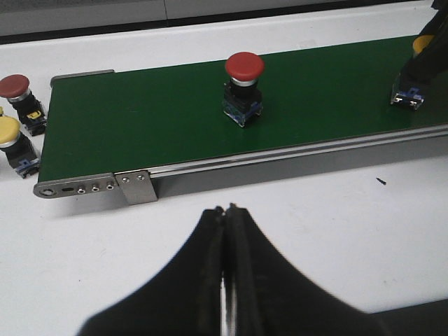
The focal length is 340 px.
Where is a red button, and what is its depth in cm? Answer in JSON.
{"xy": [245, 66], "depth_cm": 34.6}
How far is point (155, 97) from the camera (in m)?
0.417
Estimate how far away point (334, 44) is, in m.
0.586
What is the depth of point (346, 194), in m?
0.425
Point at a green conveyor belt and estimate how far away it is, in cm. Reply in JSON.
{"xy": [114, 122], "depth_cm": 39.5}
